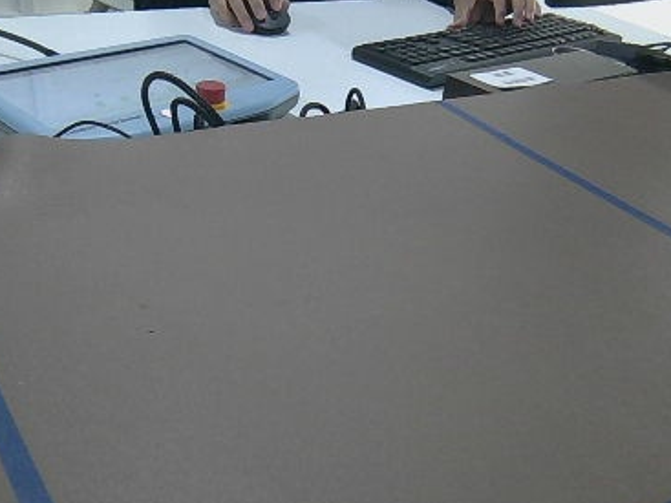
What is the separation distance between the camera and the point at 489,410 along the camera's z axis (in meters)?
0.352

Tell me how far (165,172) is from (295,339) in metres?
0.186

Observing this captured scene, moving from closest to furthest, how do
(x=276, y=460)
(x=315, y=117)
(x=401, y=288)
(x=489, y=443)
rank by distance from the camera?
1. (x=276, y=460)
2. (x=489, y=443)
3. (x=401, y=288)
4. (x=315, y=117)

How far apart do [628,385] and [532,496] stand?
0.094m

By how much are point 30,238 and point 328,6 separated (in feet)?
3.052

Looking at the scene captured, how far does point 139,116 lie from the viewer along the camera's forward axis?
30.43 inches

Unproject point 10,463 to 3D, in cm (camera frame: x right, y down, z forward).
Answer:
(-11.7, 7.6, 29.8)

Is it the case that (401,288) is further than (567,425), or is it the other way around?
(401,288)

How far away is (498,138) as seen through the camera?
24.86 inches

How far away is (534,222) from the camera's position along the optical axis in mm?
515

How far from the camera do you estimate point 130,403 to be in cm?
33.3

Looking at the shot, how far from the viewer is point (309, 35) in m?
1.139

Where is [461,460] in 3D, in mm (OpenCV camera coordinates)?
(49, 80, 323)

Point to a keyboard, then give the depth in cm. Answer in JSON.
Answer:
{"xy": [509, 46], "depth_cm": 110.1}

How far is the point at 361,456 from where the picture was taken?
0.320 meters

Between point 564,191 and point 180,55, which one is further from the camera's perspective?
point 180,55

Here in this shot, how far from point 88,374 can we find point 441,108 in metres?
0.410

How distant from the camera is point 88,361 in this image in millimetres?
354
